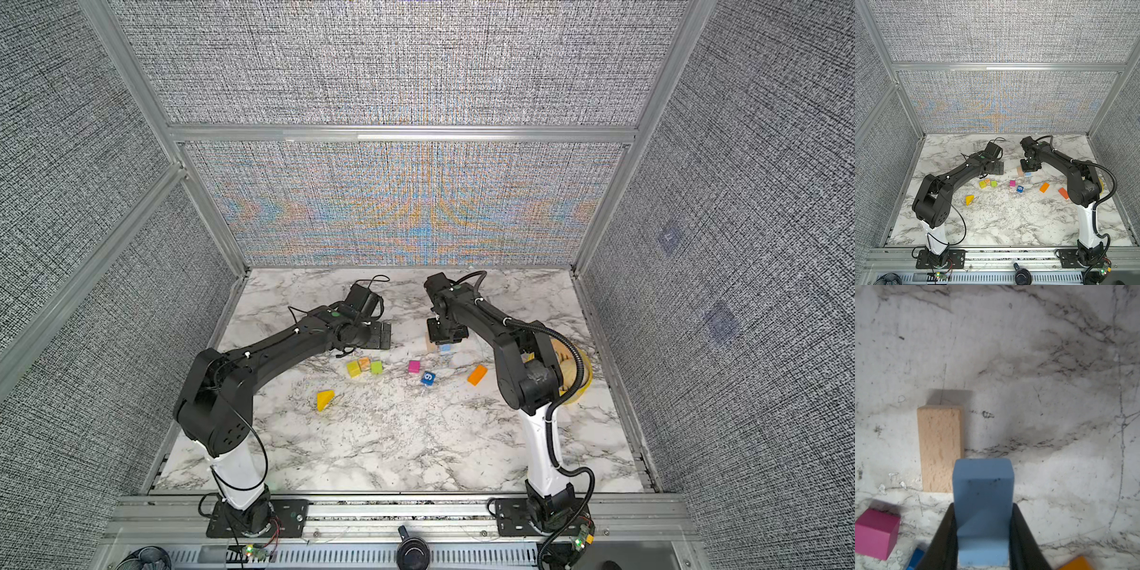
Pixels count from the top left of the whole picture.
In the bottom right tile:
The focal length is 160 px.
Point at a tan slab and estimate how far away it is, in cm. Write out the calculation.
Location: (940, 448)
Edges: (939, 405), (943, 492)
Span in pixels = sqrt((943 - 939)**2 + (492 - 405)**2) = 87 px
Physical span ~ 6.0 cm
Depth = focal length * physical span / span in pixels = 160 * 6.0 / 87 = 11.0 cm
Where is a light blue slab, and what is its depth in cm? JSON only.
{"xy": [983, 482], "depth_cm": 7.2}
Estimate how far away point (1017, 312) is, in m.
0.10
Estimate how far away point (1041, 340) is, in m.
0.11
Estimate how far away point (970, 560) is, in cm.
9.2
